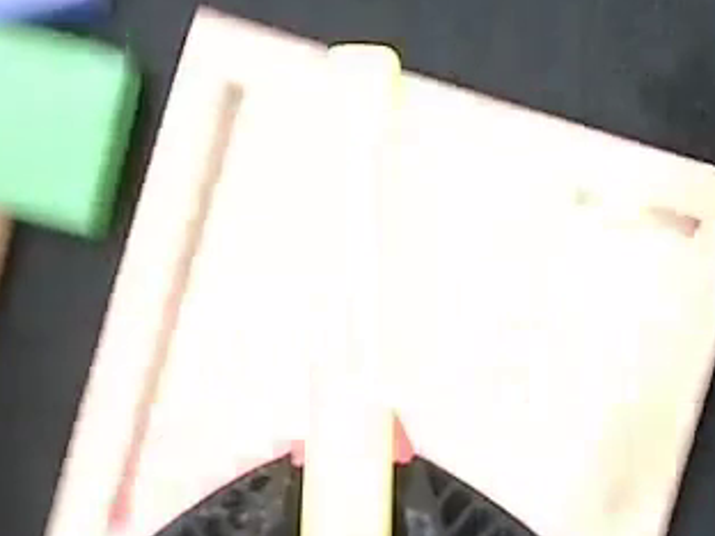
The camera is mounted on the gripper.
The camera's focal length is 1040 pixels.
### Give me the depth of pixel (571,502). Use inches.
8.2

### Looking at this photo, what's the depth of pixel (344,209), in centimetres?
12.4

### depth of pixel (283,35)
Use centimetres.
23.0

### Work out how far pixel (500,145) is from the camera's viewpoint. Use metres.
0.215

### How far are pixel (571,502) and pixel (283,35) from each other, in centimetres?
11.7

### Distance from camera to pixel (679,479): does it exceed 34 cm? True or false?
False.

